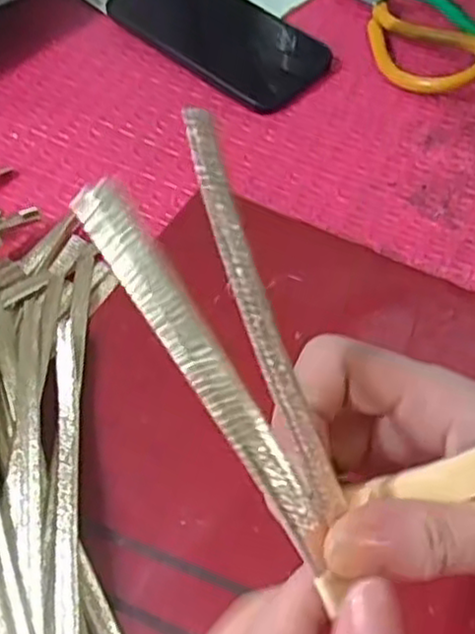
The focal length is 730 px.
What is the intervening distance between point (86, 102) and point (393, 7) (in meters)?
0.23

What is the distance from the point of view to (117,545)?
0.30 metres

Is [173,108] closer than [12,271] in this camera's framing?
No

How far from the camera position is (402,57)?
1.719ft

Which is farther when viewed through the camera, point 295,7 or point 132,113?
point 295,7

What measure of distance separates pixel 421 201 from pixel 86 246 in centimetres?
19.7

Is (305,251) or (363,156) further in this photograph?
(363,156)

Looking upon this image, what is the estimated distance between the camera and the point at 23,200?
0.45m

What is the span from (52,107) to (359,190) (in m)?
0.22

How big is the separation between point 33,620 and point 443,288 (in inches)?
9.57

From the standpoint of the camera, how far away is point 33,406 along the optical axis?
12.82 inches

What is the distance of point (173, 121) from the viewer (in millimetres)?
482

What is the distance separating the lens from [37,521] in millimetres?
294

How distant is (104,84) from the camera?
515mm

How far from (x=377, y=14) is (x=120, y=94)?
7.62 inches

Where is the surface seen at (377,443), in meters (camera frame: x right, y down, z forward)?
(0.039, 0.035, 0.198)

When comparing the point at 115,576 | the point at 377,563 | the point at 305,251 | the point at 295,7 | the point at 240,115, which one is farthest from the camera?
the point at 295,7

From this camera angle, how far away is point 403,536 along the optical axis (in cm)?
16.1

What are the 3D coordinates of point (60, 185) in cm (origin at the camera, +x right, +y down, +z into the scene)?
(-10.9, -8.1, 46.1)

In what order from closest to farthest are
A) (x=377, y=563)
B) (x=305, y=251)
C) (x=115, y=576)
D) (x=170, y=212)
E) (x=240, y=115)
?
(x=377, y=563), (x=115, y=576), (x=305, y=251), (x=170, y=212), (x=240, y=115)

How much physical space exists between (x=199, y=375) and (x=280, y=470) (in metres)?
0.03

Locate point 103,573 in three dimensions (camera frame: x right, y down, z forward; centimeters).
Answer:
(-5.4, 10.4, 29.7)

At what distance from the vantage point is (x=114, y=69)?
524 millimetres
